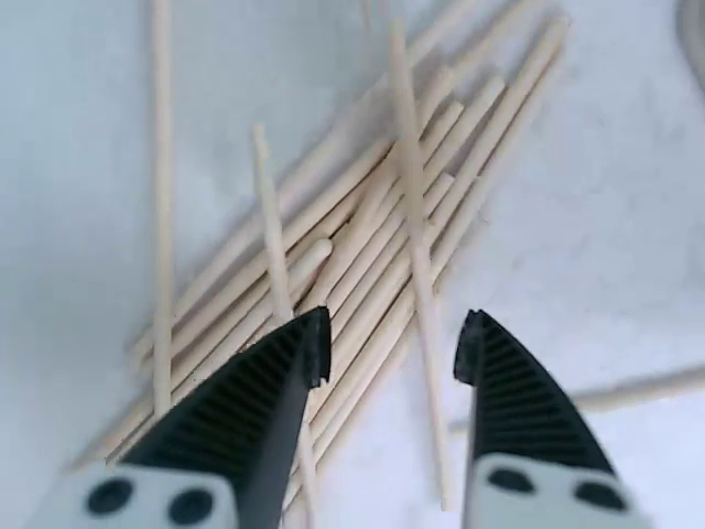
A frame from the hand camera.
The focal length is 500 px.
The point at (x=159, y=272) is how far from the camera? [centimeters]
Somewhere near 16.4cm.
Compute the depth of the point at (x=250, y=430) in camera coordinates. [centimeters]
Around 9.1cm.
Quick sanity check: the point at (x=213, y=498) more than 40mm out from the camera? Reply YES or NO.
YES
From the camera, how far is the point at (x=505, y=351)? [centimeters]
Maybe 11.3cm.
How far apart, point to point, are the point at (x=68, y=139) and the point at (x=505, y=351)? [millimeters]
About 139mm.
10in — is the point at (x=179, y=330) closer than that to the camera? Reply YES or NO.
YES
